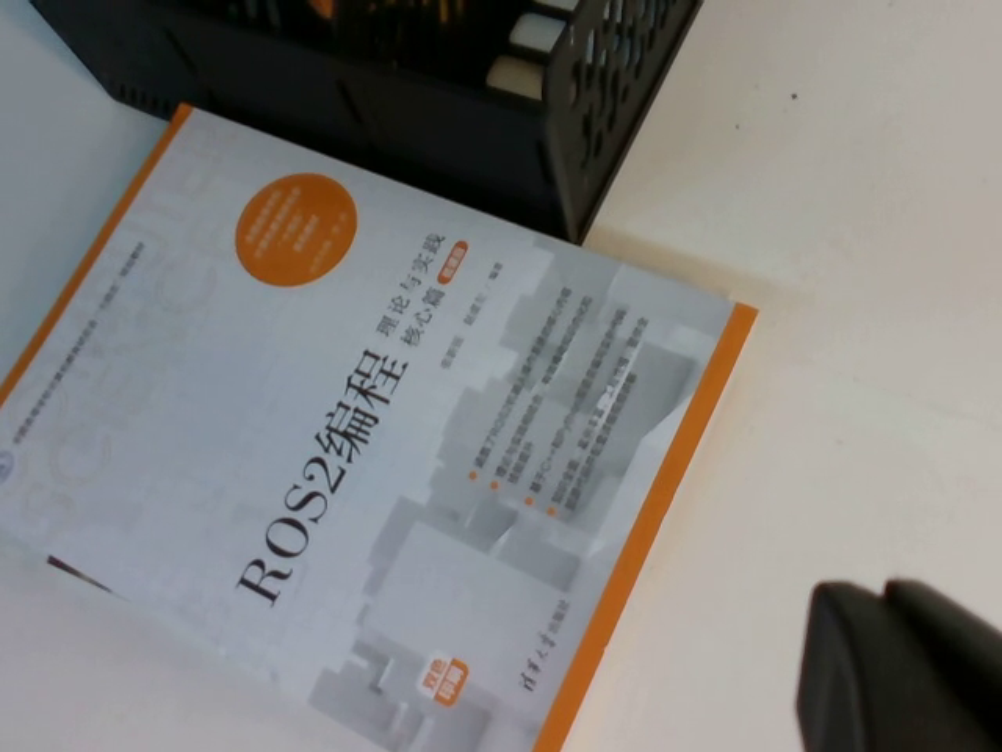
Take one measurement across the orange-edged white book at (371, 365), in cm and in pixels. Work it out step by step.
Real size ≈ 18.9 cm
Opposite edges: (239, 661), (445, 201)
Apparent size = √((445 − 239)² + (661 − 201)²) = 504 px
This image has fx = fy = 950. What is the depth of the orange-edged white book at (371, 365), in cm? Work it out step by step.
Distance = focal length × real size ÷ apparent size = 950 × 18.9 ÷ 504 = 35.6 cm
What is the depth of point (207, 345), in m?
0.373
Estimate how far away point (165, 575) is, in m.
0.346
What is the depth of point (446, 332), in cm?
35.7
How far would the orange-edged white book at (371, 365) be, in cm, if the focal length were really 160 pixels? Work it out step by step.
Distance = focal length × real size ÷ apparent size = 160 × 18.9 ÷ 504 = 6.0 cm
